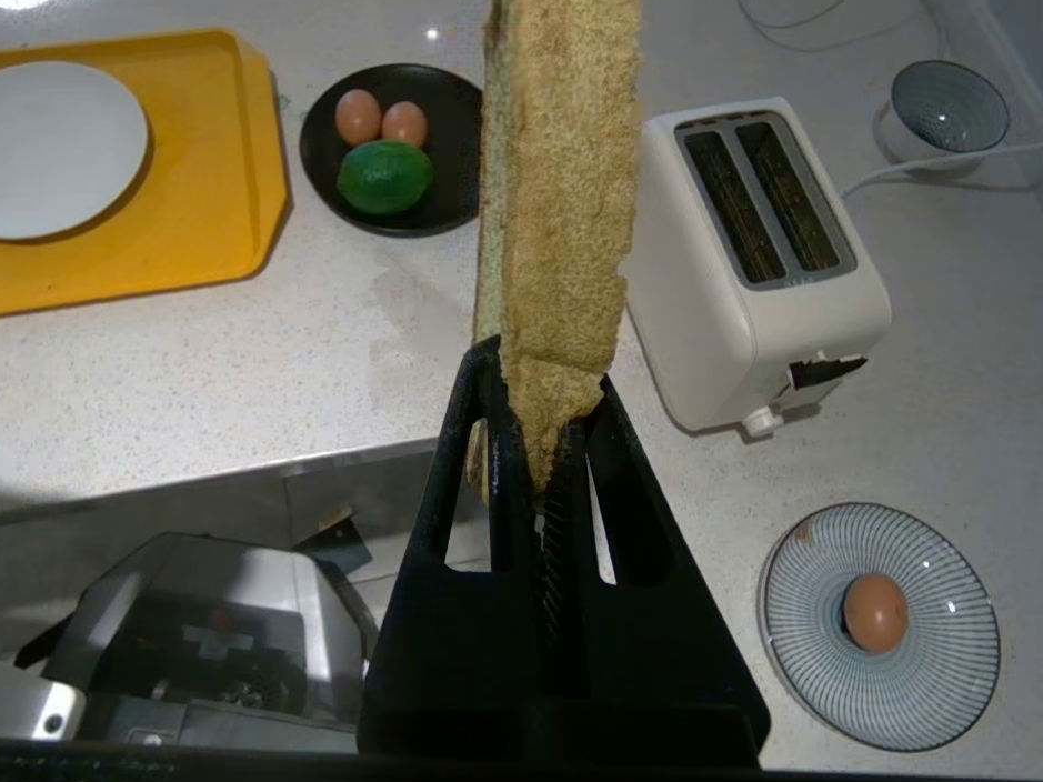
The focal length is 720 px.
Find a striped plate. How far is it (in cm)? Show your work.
Position in the image: (945, 685)
Endpoints: (802, 706), (958, 550)
Apparent size = sqrt((958 - 802)^2 + (706 - 550)^2) = 221 px
True size ≈ 18.0 cm
Distance = focal length * true size / apparent size = 720 * 18.0 / 221 = 58.6 cm
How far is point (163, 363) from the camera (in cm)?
61.7
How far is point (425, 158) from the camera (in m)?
0.65
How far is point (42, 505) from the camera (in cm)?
56.6
